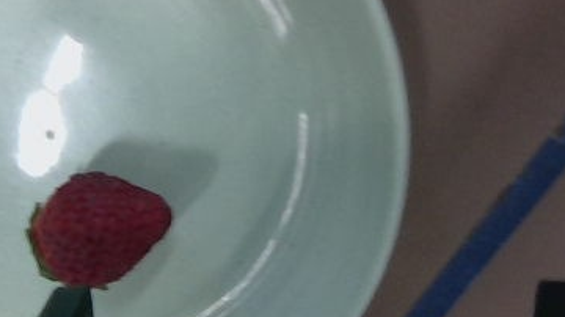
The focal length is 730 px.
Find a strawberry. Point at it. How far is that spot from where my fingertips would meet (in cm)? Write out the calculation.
Where the fingertips would meet: at (312, 308), depth ~ 15.9 cm
Strawberry: at (101, 220), depth ~ 18.6 cm
Forward = object depth - fingertip depth = 18.6 - 15.9 = 2.7 cm
Right of the fingertips ~ -5.2 cm
Down from the fingertips ~ -1.6 cm
Total distance = sqrt(forward**2 + right**2 + down**2) = sqrt(2.7**2 + (-5.2)**2 + (-1.6)**2) = 6.1 cm
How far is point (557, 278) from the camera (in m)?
0.210
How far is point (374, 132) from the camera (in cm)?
18.0
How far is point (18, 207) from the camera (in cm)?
21.3
